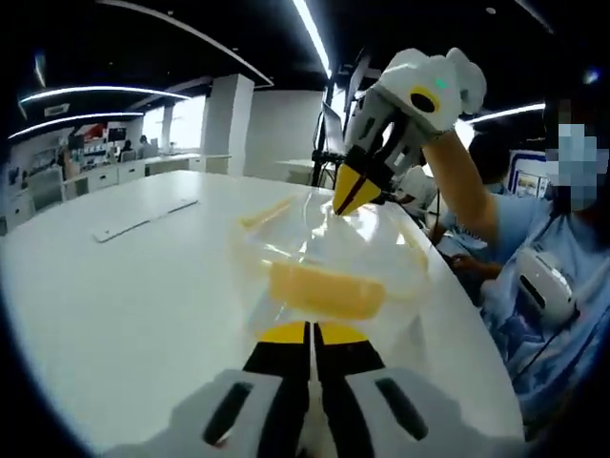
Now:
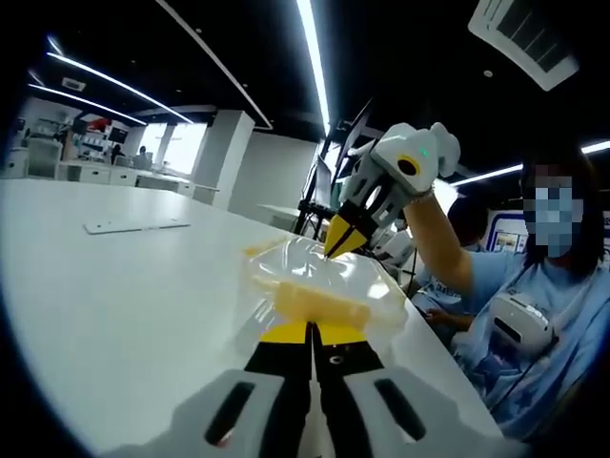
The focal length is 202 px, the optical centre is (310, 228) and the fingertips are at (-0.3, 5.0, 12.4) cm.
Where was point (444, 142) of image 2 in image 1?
[465, 72]
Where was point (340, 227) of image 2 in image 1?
[349, 178]
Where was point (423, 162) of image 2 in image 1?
[442, 96]
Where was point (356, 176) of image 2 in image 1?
[361, 114]
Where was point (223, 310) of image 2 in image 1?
[233, 291]
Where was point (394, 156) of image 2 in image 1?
[404, 90]
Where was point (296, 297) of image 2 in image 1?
[294, 280]
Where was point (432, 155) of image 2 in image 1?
[452, 87]
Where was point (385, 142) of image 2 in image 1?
[392, 72]
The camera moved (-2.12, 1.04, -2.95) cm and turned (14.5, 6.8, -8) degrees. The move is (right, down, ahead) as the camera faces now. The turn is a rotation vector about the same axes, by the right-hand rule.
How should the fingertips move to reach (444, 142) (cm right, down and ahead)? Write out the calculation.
Match in image 1: (465, 72)
Lens distortion: too large to triangulate
Estimated depth ≈ 17.3 cm
Right of the camera ≈ 14.9 cm
Down from the camera ≈ -9.5 cm
Offset = (right, down, depth) - fingertips = (14.9, -9.5, 17.3) - (-0.3, 5.0, 12.4) = (15.2, -14.5, 4.9) cm
Is that point where the fingertips would close? no
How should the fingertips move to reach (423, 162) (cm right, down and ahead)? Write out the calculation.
Match in image 1: (442, 96)
Lens distortion: too large to triangulate
Estimated depth ≈ 17.2 cm
Right of the camera ≈ 11.4 cm
Down from the camera ≈ -6.6 cm
Offset = (right, down, depth) - fingertips = (11.4, -6.6, 17.2) - (-0.3, 5.0, 12.4) = (11.7, -11.6, 4.8) cm
Is that point where the fingertips would close? no
